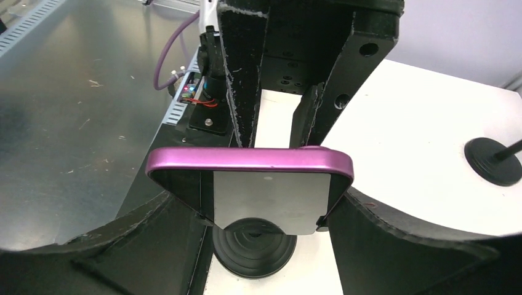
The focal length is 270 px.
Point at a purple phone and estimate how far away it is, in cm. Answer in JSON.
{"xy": [279, 185], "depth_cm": 9.9}
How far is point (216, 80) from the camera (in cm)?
49.9
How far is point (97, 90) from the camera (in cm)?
49.1
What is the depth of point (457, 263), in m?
0.060
